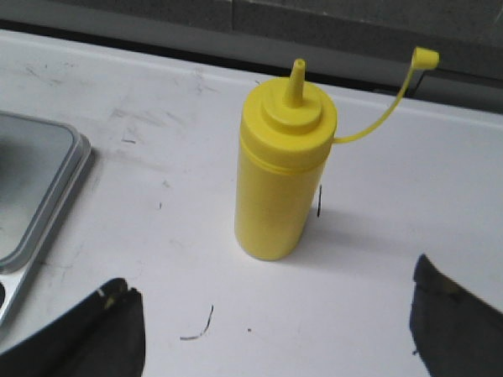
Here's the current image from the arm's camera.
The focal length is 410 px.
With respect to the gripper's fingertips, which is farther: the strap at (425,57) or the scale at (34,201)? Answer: The scale
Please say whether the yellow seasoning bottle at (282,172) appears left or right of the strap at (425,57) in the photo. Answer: Left
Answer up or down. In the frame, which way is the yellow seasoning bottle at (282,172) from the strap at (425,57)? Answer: Down
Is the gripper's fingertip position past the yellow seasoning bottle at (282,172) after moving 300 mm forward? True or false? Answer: True
